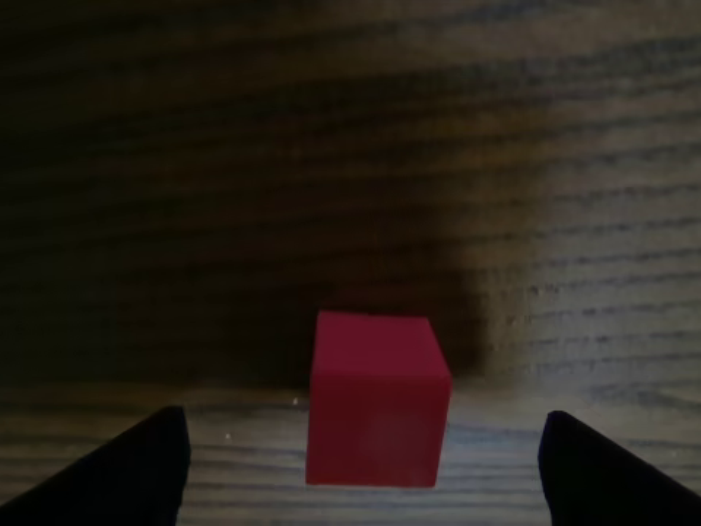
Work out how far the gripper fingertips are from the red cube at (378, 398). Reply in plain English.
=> Distance from the fingertips to the red cube at (378, 398): 1.8 cm.
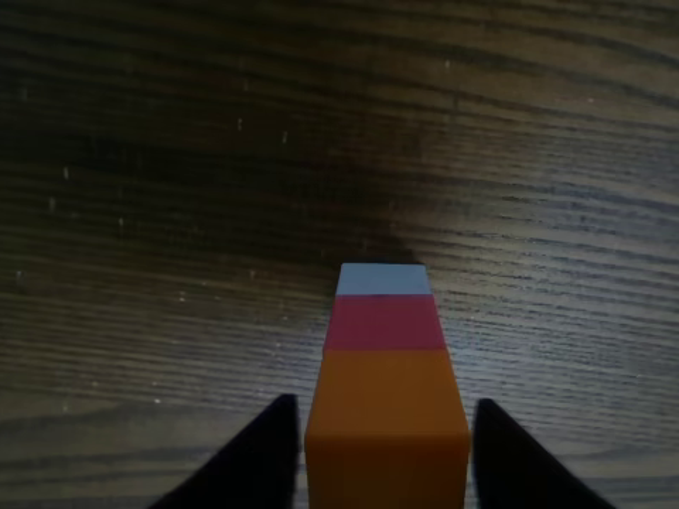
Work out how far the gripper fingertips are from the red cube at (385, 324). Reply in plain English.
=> Distance from the fingertips to the red cube at (385, 324): 2.1 cm.
